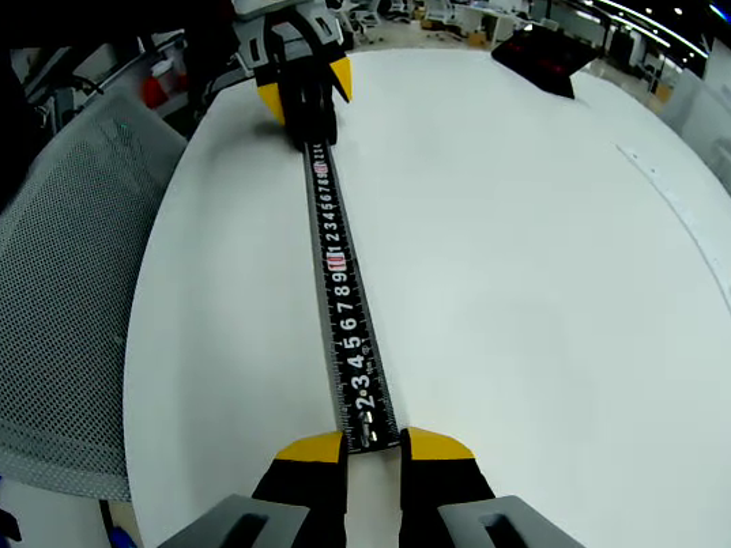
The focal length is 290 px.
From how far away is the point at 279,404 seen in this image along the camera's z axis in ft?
0.435

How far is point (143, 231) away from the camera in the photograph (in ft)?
0.812

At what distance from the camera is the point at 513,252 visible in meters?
0.166

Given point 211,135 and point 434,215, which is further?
point 211,135

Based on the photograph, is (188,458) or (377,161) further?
(377,161)

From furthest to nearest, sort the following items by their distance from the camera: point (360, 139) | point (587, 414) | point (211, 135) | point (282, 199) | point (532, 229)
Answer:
1. point (211, 135)
2. point (360, 139)
3. point (282, 199)
4. point (532, 229)
5. point (587, 414)

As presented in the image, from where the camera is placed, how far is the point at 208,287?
0.175 meters

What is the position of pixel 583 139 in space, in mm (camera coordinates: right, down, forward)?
(247, -159, 234)

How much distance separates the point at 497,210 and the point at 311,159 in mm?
153

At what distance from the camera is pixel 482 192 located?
0.639 feet

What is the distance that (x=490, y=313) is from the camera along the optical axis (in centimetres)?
14.7

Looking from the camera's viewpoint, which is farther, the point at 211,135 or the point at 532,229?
the point at 211,135

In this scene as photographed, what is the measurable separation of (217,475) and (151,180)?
334mm

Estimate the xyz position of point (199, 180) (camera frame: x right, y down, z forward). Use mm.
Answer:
(-167, -96, 246)

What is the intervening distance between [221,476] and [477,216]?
0.735 feet

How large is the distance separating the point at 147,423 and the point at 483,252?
24.3 centimetres

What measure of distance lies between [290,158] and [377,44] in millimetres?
3538

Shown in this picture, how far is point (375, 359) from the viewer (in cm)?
13.1

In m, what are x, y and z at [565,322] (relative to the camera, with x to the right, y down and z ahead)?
(0.117, 0.027, 0.138)

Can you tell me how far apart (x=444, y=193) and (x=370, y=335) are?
4.63 inches

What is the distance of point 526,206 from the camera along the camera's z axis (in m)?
0.185

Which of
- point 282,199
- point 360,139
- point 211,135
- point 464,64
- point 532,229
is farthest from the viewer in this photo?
point 464,64

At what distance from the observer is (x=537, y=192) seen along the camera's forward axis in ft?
0.630
